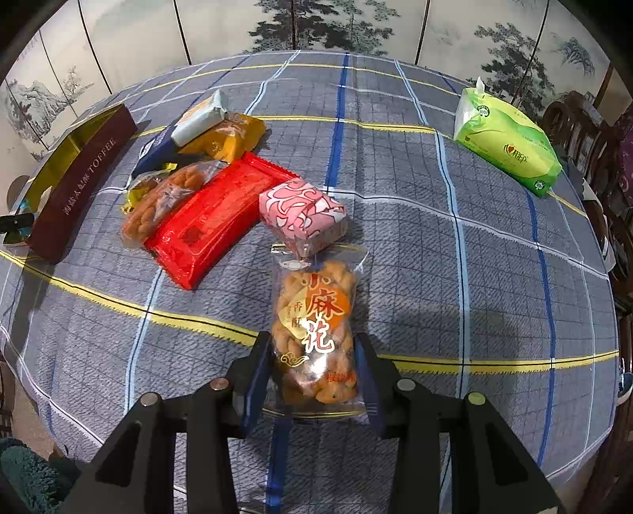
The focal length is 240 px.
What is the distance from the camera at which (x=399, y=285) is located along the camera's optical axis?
13.9 cm

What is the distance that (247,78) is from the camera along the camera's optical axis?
282mm

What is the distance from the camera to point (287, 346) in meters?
0.108

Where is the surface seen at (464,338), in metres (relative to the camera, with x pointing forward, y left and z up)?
(0.126, -0.095, -0.040)

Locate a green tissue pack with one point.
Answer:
(506, 142)

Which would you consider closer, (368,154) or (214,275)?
(214,275)

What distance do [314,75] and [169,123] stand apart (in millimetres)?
220

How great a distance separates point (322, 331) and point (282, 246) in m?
0.056

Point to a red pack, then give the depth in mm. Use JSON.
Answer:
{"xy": [210, 222], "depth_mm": 145}

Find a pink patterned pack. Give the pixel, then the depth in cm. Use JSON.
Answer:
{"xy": [303, 214], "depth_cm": 12.7}

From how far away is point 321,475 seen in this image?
94 mm

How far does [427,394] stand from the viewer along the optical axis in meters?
0.070

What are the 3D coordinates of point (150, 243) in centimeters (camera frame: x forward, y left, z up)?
(14.2, 11.2, 2.1)

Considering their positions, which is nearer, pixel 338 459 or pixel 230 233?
pixel 338 459

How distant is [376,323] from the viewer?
0.130 meters

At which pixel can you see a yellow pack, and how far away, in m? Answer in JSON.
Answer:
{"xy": [230, 138], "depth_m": 0.169}

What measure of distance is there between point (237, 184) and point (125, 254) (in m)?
0.107

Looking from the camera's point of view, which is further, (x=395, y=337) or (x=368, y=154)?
(x=368, y=154)

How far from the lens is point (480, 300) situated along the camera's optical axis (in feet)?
0.444

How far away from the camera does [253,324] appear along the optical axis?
13.1 centimetres

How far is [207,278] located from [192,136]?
121mm
